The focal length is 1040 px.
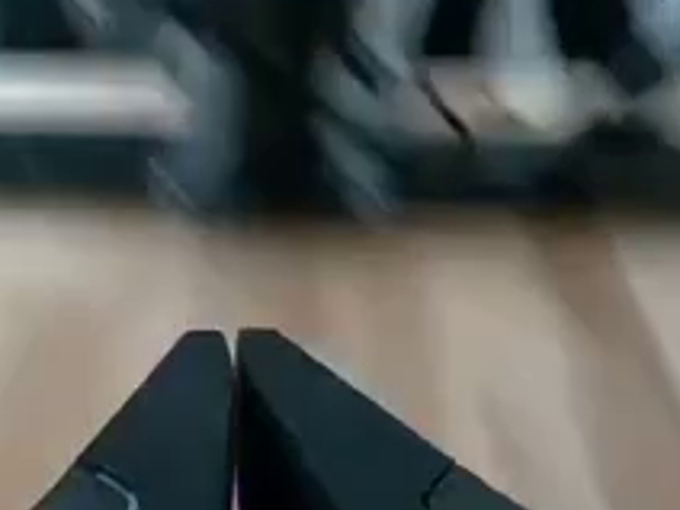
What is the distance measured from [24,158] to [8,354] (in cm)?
17.8

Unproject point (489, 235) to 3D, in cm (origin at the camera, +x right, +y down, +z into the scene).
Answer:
(7.4, -1.1, 56.2)

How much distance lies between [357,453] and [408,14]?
493 millimetres

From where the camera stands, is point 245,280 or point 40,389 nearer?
point 40,389

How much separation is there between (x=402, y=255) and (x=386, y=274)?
0.77 inches

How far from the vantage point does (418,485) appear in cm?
7.4

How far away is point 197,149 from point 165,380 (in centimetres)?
49.5

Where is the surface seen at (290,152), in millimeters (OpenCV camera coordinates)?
(-29, -57, 573)

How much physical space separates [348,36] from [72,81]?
22.8 cm

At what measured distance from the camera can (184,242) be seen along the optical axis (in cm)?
54.3

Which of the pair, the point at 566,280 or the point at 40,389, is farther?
the point at 566,280

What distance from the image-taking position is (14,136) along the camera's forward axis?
24.20 inches

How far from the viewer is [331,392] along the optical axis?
3.56 inches

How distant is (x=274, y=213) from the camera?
1.864 ft

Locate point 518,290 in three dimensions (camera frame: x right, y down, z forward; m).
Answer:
(0.083, 0.016, 0.525)

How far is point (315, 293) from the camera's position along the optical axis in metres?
0.511

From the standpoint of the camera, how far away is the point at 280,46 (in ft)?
1.757

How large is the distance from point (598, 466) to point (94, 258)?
0.255 meters

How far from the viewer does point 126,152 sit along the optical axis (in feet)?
1.945

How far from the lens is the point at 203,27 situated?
0.529 metres
